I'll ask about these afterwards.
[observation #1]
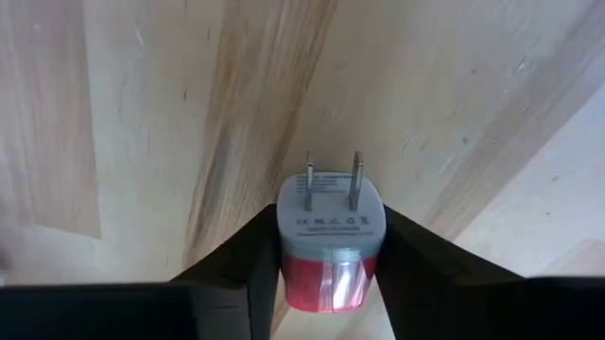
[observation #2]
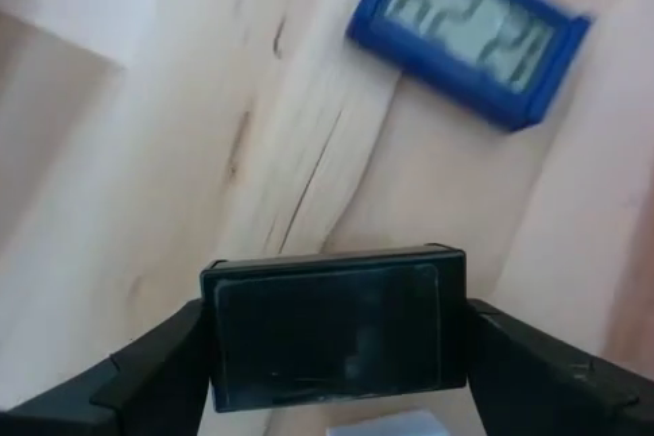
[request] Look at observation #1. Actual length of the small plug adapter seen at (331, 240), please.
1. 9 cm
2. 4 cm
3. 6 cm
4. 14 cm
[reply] 2
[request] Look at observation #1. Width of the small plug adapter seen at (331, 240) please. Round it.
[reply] 3 cm
